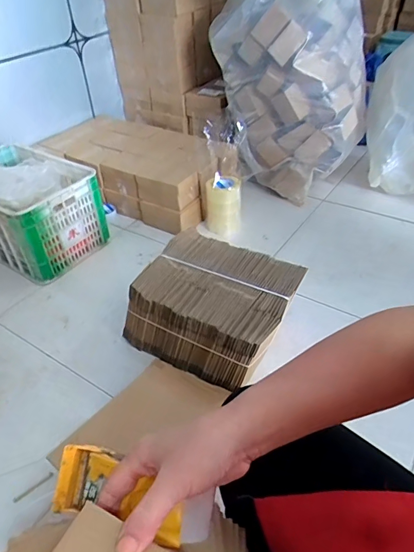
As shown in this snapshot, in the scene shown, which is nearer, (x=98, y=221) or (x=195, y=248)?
(x=195, y=248)

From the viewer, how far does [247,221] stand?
1.549 meters

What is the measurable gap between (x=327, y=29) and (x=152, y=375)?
130.9 cm

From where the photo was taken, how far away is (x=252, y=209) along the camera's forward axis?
1574 millimetres

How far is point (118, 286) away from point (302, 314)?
0.627 meters

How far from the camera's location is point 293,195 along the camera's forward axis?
174.6cm

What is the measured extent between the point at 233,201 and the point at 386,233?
1.938 feet

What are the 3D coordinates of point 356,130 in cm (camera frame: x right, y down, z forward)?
(60.3, -58.6, 166.3)

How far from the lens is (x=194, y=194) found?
1586 mm

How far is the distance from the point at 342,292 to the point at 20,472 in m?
1.016

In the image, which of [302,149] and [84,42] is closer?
[302,149]

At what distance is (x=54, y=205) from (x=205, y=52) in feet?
3.267

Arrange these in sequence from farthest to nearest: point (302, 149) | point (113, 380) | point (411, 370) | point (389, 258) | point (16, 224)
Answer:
1. point (302, 149)
2. point (389, 258)
3. point (16, 224)
4. point (113, 380)
5. point (411, 370)

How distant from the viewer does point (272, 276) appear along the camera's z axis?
104.1cm

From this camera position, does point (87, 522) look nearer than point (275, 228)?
Yes

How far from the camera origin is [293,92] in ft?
4.947

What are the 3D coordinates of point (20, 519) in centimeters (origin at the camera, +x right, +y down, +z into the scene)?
(-37.8, 49.5, 83.7)

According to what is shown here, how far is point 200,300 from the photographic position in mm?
989

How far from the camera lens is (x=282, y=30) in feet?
4.871

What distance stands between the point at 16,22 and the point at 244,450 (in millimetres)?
1877

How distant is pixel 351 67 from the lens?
1.633 m

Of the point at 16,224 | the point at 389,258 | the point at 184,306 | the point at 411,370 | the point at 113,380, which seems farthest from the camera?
the point at 389,258

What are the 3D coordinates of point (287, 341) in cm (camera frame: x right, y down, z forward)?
(23.9, 19.4, 122.2)
